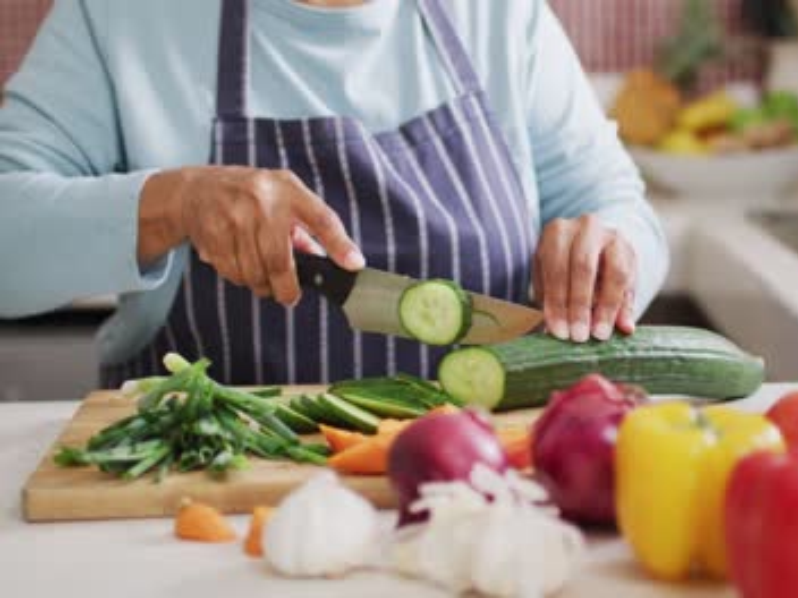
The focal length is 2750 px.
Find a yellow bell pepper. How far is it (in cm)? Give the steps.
Position in the image: (681, 481)
Opposite edges: (651, 574), (706, 408)
Size in pixels = √((706 − 651)² + (574 − 408)²) = 175 px
Actual size ≈ 9.4 cm
Distance from the camera = focal length × actual size / size in pixels = 2750 × 9.4 / 175 = 147.7 cm
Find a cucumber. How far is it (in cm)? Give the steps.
Position in the image: (608, 359)
Opposite edges: (438, 374), (760, 361)
Size in pixels = √((760 − 438)² + (374 − 361)²) = 322 px
Actual size ≈ 21.9 cm
Distance from the camera = focal length × actual size / size in pixels = 2750 × 21.9 / 322 = 187.0 cm
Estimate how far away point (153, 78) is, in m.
2.063
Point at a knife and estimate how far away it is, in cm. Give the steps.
Position in the image: (386, 295)
Opposite edges: (300, 279), (536, 327)
Size in pixels = √((536 − 300)² + (327 − 279)²) = 241 px
Actual size ≈ 16.6 cm
Distance from the camera = focal length × actual size / size in pixels = 2750 × 16.6 / 241 = 189.4 cm
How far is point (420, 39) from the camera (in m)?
2.132
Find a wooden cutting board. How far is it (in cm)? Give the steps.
Position in the image: (177, 488)
Opposite edges: (23, 488), (536, 415)
Size in pixels = √((536 − 23)² + (488 − 415)²) = 518 px
Actual size ≈ 31.2 cm
Distance from the camera = focal length × actual size / size in pixels = 2750 × 31.2 / 518 = 165.6 cm
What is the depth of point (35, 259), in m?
1.968
